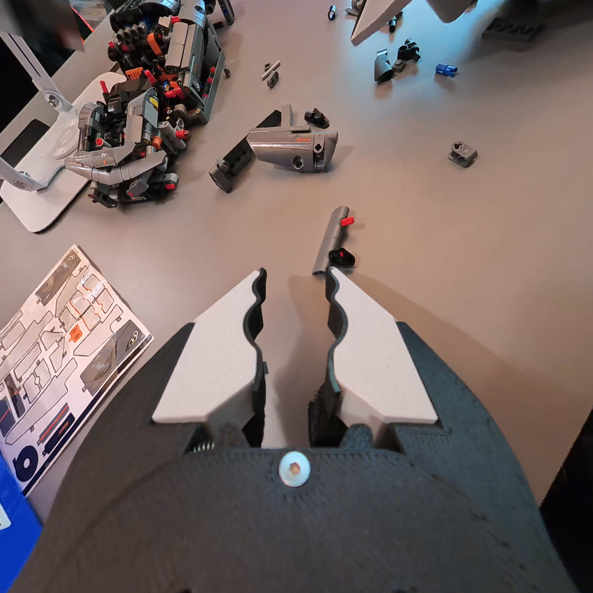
[request] The point at 77,342 or the point at 17,527: which one is farther away from the camera? Use a full sentence.
[reply] Of the point at 77,342 and the point at 17,527, the camera is farther from the point at 77,342.
[request] which one is more distant the point at 279,439 or the point at 237,12
Use a full sentence.
[reply] Of the point at 279,439 and the point at 237,12, the one farther from the camera is the point at 237,12.
[request] Work out whether the point at 177,200 or the point at 19,216 is the more distant one. Use a full sentence.
[reply] Of the point at 177,200 and the point at 19,216, the camera is farther from the point at 19,216.
[request] distance from camera to the point at 256,403, in cm? Use a full sentence.
[reply] In camera coordinates, the point at 256,403 has a depth of 7.4 centimetres.
